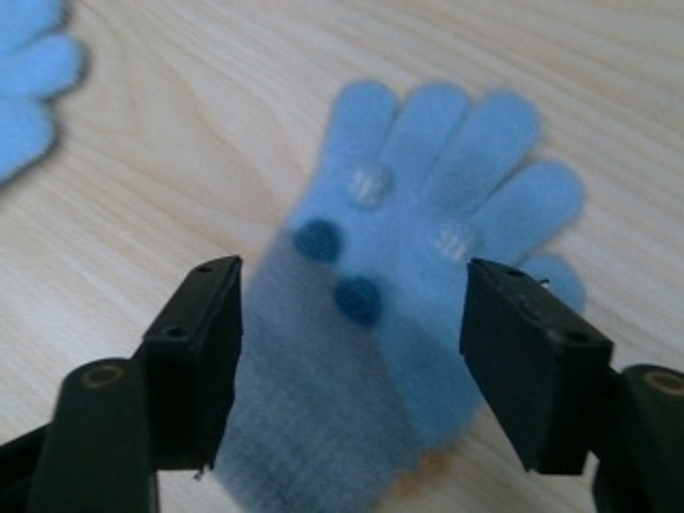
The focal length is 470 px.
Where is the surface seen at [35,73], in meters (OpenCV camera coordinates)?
(-0.102, -0.061, 0.145)

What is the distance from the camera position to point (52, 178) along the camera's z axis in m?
0.147

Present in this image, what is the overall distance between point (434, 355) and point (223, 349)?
0.061m

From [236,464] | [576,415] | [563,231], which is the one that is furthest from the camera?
[563,231]

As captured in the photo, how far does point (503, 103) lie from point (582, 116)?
24mm

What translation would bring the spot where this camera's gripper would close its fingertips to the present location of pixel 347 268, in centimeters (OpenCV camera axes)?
(0.1, -0.3, 1.0)

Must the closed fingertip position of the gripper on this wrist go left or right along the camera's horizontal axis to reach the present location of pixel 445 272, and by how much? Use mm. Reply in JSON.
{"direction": "right", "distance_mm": 27}

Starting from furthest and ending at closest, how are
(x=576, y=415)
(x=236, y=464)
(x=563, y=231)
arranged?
(x=563, y=231) > (x=236, y=464) > (x=576, y=415)

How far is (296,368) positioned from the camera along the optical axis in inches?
4.72

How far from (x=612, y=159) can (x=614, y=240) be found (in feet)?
0.078

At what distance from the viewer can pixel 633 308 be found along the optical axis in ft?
0.434

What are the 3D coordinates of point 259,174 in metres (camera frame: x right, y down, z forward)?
(-0.026, -0.026, 0.144)

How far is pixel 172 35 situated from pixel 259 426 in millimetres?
129

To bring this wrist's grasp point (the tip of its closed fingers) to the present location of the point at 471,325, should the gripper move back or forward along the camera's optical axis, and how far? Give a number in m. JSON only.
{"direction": "back", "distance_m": 0.017}

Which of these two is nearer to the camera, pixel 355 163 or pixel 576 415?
pixel 576 415

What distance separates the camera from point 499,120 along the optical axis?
13.6 centimetres

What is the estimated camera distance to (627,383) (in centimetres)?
6.6

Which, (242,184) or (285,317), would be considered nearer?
(285,317)

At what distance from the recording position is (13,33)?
148mm

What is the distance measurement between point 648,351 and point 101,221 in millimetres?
164

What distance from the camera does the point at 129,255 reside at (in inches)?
5.56

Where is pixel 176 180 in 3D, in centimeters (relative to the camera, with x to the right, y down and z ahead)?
(-5.3, -2.4, 14.5)

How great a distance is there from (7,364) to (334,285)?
10.7 cm

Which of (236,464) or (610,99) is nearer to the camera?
(236,464)

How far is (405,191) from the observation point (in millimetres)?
130

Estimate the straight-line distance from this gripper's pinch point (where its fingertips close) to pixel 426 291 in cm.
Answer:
2.4

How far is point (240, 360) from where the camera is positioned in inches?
4.77
